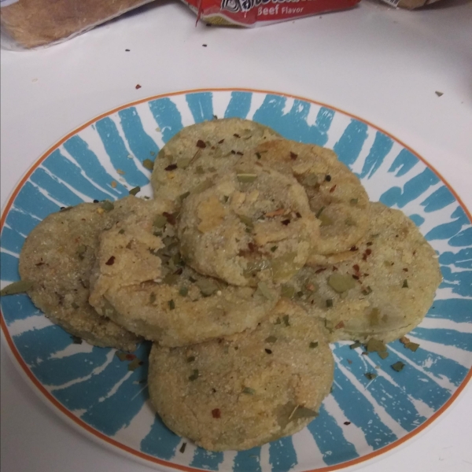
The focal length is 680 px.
Let me know the depth of the fried green tomato slice at (168,285). Measure in centimetres. No need to be exact. 29cm
Is it the case that point (40,12) lies farther from the camera than the chopped green herb at (341,282)? (Y/N) Y
Which one is farther, camera-wise: point (296,235) or point (23,20)? Point (23,20)
I'd like the distance from the camera to point (344,325). Measure in centimetres. No need to be exact. 31cm
Estimate the distance that separates the chopped green herb at (341,282) and the fried green tomato slice at (168,285). Measure in centimetres. No need to be exact. 8cm
Tell me the distance between point (296,235) and point (40,12). Measure in centimetres. No need to be exact. 23cm
